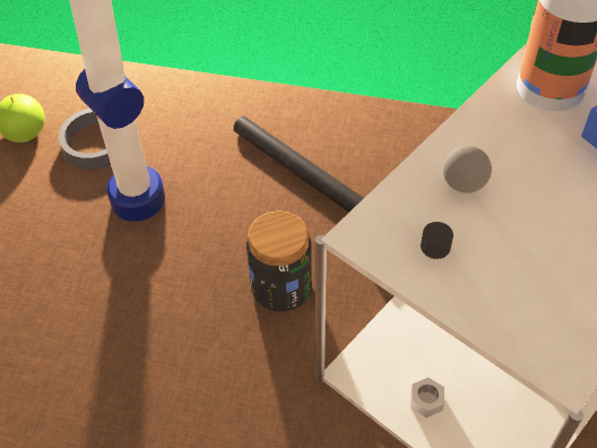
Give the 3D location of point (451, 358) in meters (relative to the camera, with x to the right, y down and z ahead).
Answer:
(0.162, 0.142, 0.897)

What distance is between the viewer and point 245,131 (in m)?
1.084

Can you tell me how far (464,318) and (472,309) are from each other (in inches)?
0.42

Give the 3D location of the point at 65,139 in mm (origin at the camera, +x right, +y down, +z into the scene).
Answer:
(-309, -111, 1079)

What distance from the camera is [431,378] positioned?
0.883 metres

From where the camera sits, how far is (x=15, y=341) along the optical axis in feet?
3.033

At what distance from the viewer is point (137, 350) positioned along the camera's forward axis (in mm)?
916

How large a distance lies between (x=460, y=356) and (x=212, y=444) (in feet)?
0.910

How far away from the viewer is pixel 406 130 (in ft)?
3.637

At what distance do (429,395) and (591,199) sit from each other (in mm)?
276

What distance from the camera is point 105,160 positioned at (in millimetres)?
1069

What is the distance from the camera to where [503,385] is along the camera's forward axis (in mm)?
877

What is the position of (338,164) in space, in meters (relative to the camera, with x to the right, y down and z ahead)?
(0.051, -0.077, 1.075)

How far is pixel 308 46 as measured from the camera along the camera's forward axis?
2521 millimetres

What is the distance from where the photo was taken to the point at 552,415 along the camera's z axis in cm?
85.7
